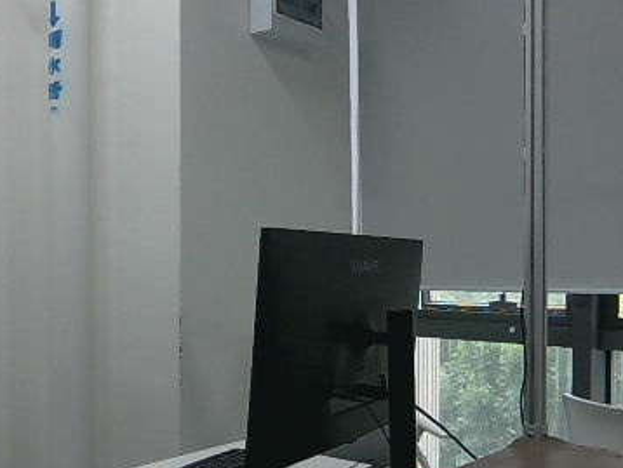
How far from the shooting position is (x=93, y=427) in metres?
2.600

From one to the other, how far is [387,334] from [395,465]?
0.201m

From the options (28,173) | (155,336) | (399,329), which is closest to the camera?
(399,329)

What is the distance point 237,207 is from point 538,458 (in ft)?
5.263

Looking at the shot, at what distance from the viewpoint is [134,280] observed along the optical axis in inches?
99.62

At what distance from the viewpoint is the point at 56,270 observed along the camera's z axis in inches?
100.73

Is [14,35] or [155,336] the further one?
[14,35]

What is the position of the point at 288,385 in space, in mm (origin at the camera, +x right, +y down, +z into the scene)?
(-31, 200, 1059)

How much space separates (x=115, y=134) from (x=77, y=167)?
0.518 feet

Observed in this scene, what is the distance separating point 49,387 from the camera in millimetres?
2552

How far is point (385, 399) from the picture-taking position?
1296 mm

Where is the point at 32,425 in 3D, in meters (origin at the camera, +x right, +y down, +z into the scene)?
(-0.901, 0.620, 2.624)

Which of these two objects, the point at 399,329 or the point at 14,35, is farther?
the point at 14,35

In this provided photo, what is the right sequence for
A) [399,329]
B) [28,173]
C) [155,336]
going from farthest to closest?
1. [28,173]
2. [155,336]
3. [399,329]

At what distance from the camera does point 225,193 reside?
2.593 metres

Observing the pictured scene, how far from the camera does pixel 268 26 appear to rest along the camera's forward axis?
8.828 ft

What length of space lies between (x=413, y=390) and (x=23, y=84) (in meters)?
2.000

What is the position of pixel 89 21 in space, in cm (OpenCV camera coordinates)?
(-70.1, -67.1, 264.2)

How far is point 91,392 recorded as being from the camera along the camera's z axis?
2595mm

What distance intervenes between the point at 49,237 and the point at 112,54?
61.1 cm

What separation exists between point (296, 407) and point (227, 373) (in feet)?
4.983

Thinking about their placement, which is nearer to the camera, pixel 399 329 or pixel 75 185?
pixel 399 329

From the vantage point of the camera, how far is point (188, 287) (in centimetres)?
246.0
